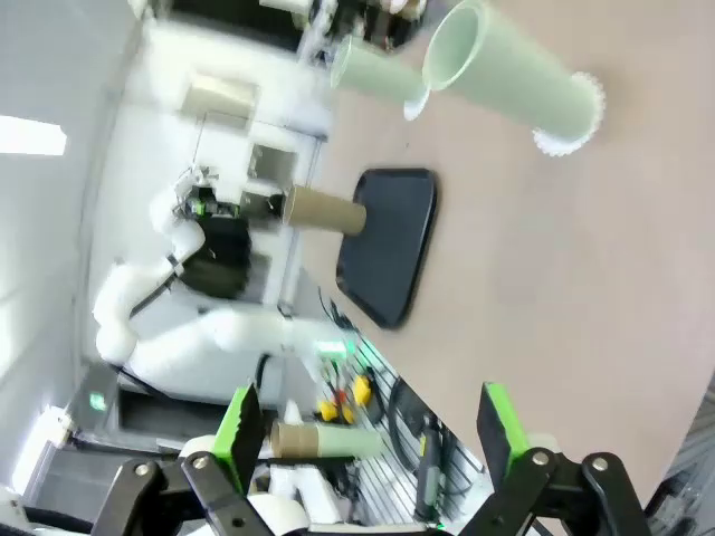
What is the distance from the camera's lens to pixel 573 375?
0.320 metres

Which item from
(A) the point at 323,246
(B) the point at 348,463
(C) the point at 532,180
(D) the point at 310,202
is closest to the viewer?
(C) the point at 532,180

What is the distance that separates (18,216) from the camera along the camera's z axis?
2041 mm

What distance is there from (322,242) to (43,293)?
3037mm

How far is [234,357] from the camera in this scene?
4.486 m

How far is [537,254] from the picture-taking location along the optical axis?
15.24 inches

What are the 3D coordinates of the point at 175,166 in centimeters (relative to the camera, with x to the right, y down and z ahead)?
(-197.0, -123.0, 389.6)

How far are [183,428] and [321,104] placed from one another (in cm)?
465.9

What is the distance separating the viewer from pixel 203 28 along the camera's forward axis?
3.551 meters

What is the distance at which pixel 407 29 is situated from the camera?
270.1 cm

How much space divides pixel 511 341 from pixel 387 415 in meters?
0.539

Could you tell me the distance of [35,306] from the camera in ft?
8.337

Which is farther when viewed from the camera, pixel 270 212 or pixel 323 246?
pixel 270 212

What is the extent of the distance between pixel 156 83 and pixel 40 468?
3908 millimetres

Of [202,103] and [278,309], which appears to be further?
[278,309]

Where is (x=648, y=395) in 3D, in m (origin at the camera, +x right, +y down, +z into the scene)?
(0.221, 0.087, 0.246)

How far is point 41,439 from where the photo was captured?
2.567 meters

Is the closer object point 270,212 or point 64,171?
point 64,171

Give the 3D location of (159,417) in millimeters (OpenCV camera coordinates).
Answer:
(-2836, 1903, 5001)

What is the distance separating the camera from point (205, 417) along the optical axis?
17.235 feet

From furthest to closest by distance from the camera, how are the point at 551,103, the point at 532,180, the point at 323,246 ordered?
the point at 323,246 > the point at 532,180 > the point at 551,103

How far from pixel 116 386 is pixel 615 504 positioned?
530.9 cm

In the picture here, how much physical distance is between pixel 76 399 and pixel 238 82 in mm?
4011
